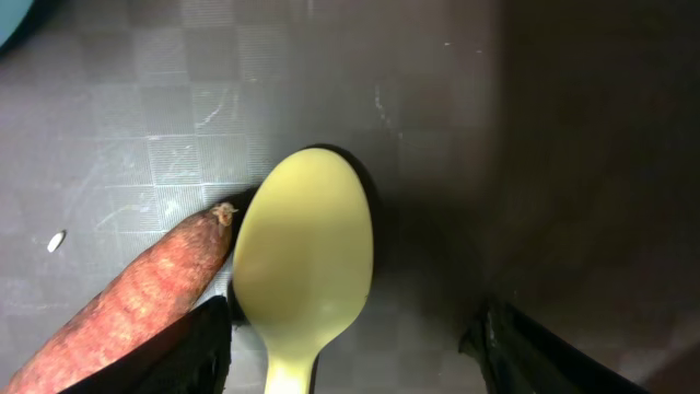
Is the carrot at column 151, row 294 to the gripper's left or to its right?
Hmm, left.
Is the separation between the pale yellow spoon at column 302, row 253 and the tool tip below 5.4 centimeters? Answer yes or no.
yes
